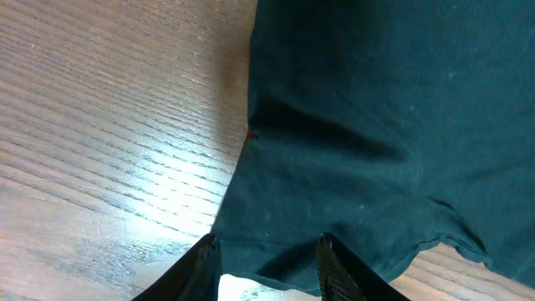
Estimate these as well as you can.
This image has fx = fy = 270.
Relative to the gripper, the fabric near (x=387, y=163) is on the right.
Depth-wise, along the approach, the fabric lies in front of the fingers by 8.5 centimetres.
